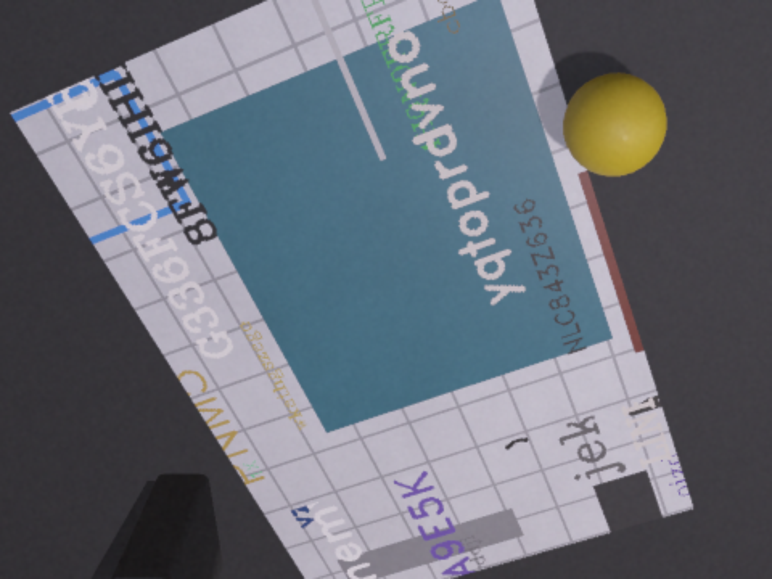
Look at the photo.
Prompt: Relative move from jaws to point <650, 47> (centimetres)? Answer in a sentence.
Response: Move 8.3 cm right, 1.4 cm up and 26.3 cm forward.

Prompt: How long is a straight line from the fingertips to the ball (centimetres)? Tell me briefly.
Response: Something like 22.9 cm.

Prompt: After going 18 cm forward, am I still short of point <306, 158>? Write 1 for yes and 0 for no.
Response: 1

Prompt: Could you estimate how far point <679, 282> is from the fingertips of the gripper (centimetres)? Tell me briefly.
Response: approx 29.8 cm

